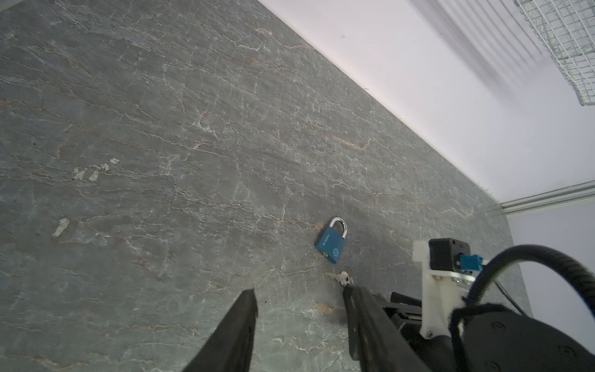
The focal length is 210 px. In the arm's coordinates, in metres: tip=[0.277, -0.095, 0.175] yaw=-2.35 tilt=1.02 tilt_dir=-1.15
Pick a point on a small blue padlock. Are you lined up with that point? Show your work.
Small blue padlock: pixel (329, 244)
Where the gripper would land if lowered vertically: (219, 298)
Gap right in the picture ≈ 0.135 m
Gap up in the picture ≈ 0.061 m
Picture right, in the arm's axes = (cos(yaw), sin(yaw)) = (cos(-2.35), sin(-2.35)) = (-0.703, -0.711)
Picture up, in the arm's axes = (-sin(yaw), cos(yaw)) = (0.711, -0.703)
Move = gap right × picture right + gap up × picture up = 0.135 × (-0.703, -0.711) + 0.061 × (0.711, -0.703) = (-0.052, -0.139) m
Goal = tip + move = (0.277, -0.095) + (-0.052, -0.139) = (0.225, -0.234) m
Distance to move = √((-0.052)² + (-0.139)²) = 0.148 m
Lined up (within 0.02 m)? 0.148 ≥ 0.02, so no
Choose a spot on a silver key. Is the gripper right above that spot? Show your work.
Silver key: pixel (341, 278)
Where the gripper would land if lowered vertically: (219, 298)
Gap right in the picture ≈ 0.166 m
Gap up in the picture ≈ 0.022 m
Picture right, in the arm's axes = (cos(yaw), sin(yaw)) = (cos(-2.35), sin(-2.35)) = (-0.703, -0.711)
Picture up, in the arm's axes = (-sin(yaw), cos(yaw)) = (0.711, -0.703)
Move = gap right × picture right + gap up × picture up = 0.166 × (-0.703, -0.711) + 0.022 × (0.711, -0.703) = (-0.101, -0.133) m
Goal = tip + move = (0.277, -0.095) + (-0.101, -0.133) = (0.176, -0.228) m
Distance to move = √((-0.101)² + (-0.133)²) = 0.167 m
Lined up (within 0.02 m)? 0.167 ≥ 0.02, so no
